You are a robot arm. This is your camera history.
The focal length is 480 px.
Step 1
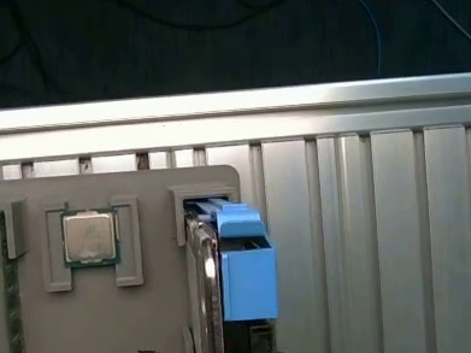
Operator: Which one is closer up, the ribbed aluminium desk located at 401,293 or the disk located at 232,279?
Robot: the disk
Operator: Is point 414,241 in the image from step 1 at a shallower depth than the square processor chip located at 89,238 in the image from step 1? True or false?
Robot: false
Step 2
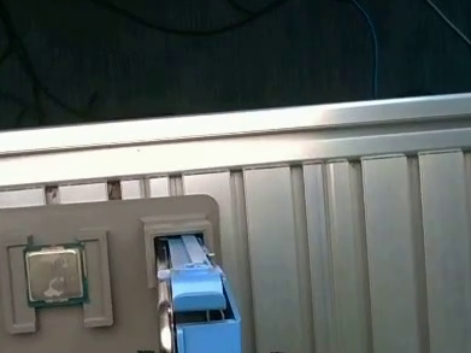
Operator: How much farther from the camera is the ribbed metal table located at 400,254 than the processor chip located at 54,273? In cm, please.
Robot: 5.6 centimeters
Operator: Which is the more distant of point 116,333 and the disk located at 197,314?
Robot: point 116,333
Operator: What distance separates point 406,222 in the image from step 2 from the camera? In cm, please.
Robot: 33.3 centimeters
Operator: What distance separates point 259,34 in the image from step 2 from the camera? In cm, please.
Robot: 117.3 centimeters
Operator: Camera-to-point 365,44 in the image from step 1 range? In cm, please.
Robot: 124.7 centimeters
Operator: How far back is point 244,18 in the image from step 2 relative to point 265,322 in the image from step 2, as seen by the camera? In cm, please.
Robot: 84.9 centimeters
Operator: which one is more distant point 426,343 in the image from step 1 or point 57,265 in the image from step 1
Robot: point 426,343 in the image from step 1
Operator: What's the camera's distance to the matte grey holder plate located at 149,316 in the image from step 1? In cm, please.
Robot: 32.0 centimeters
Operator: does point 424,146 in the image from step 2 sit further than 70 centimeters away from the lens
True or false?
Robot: false
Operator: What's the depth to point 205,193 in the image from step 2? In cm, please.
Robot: 31.0 centimeters
